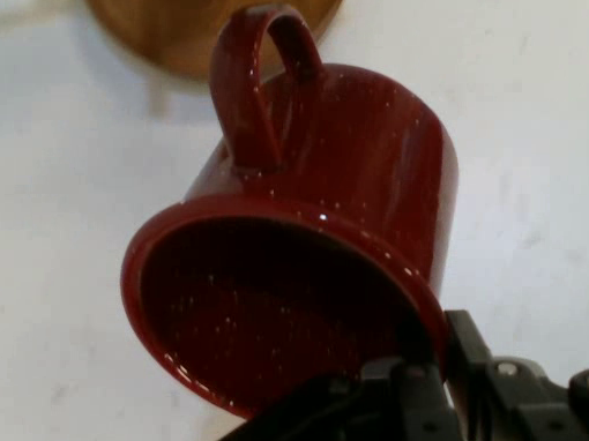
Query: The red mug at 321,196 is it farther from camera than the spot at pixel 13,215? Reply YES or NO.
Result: NO
